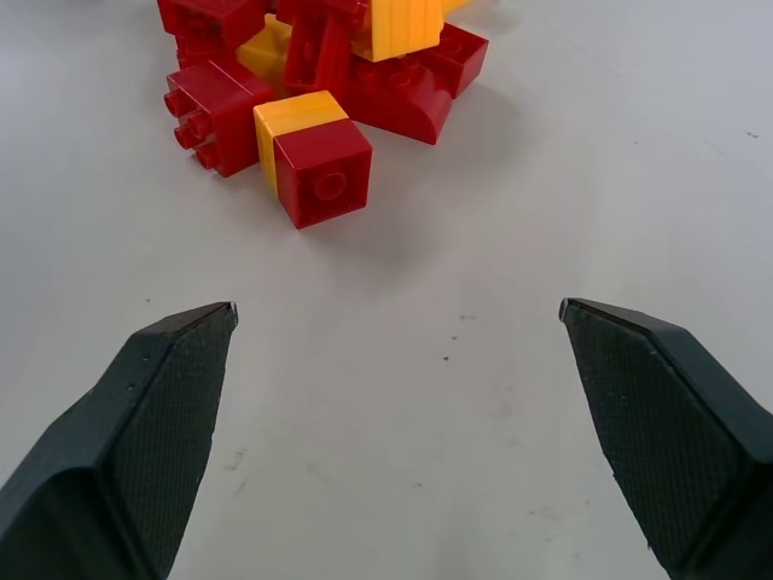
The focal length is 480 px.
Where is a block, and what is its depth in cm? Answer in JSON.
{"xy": [213, 96], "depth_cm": 17.8}
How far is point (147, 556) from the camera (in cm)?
6.5
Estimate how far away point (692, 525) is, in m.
0.064
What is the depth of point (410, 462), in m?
0.142
